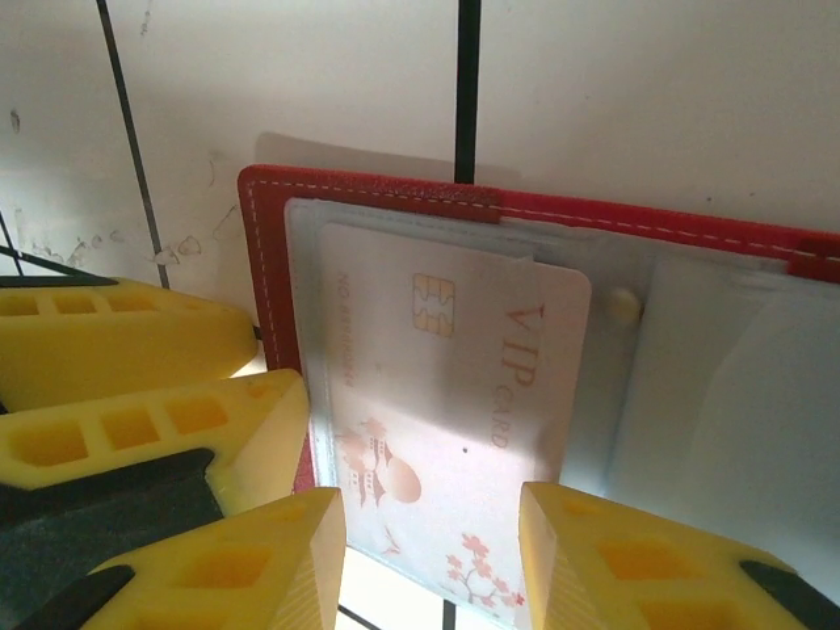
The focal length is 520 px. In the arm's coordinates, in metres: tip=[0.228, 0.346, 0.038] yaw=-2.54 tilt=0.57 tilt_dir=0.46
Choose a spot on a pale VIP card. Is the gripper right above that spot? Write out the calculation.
Pale VIP card: at (456, 341)
Where the gripper would land: (471, 464)
Error right in the picture ~ -0.004 m
Error up in the picture ~ 0.027 m
Picture right, in the arm's axes = (cos(yaw), sin(yaw)) = (cos(-2.54), sin(-2.54)) = (-0.824, -0.566)
Picture up, in the arm's axes = (-sin(yaw), cos(yaw)) = (0.566, -0.824)
Move = error right * picture right + error up * picture up = -0.004 * (-0.824, -0.566) + 0.027 * (0.566, -0.824) = (0.019, -0.020) m
Goal = tip + move = (0.228, 0.346) + (0.019, -0.020) = (0.247, 0.326) m
Length of the move = sqrt(0.019**2 + (-0.020)**2) = 0.028 m
Lined up (within 0.02 m)? 0.028 >= 0.02, so no
